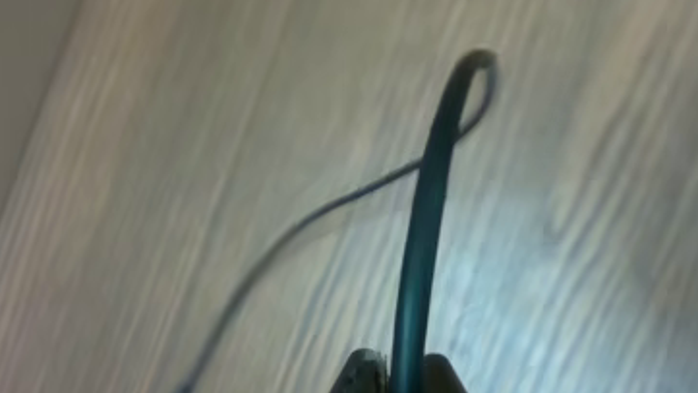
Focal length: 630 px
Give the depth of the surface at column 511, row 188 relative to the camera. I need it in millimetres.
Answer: Estimated at 355 mm.
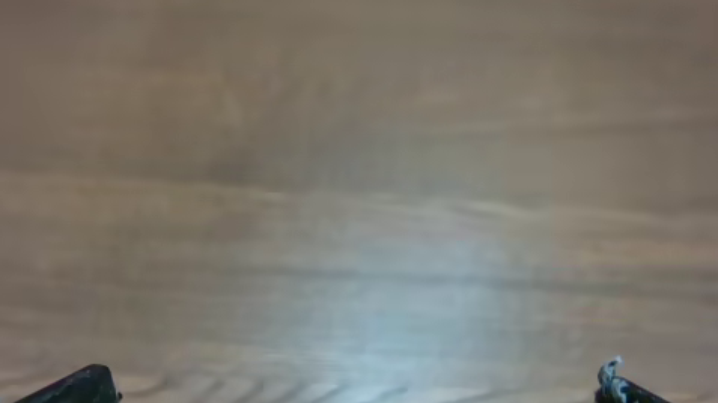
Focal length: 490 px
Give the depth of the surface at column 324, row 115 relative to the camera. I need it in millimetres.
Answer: Estimated at 473 mm.
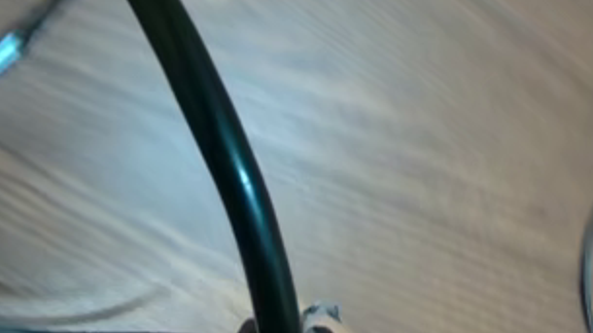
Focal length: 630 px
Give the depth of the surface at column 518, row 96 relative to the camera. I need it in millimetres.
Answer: Estimated at 398 mm.
